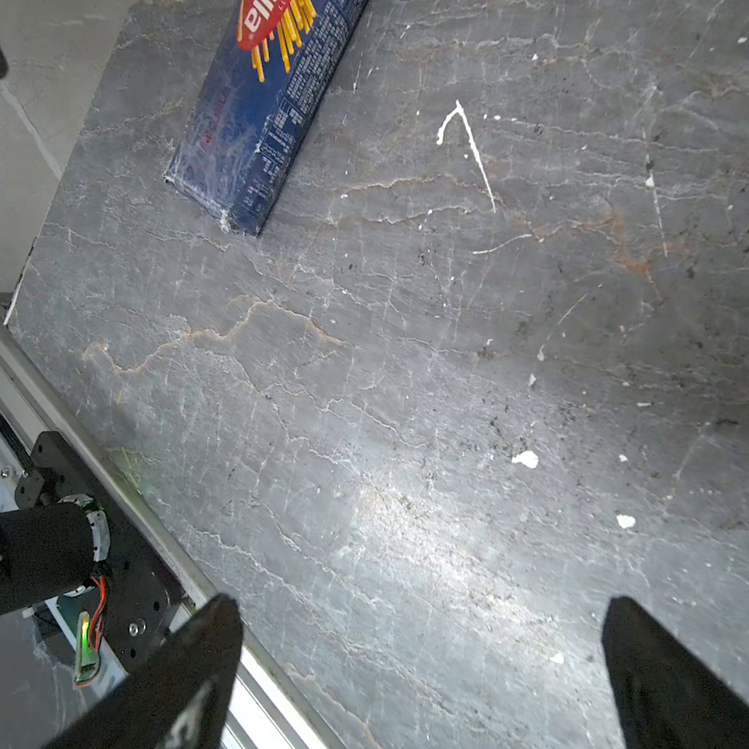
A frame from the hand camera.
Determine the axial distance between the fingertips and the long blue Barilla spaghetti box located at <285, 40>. 25.3 centimetres or so.
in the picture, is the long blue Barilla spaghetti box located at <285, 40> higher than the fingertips Yes.
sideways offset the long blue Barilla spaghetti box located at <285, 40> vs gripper Roughly 8.2 centimetres left for the long blue Barilla spaghetti box located at <285, 40>.
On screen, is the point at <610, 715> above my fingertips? No.
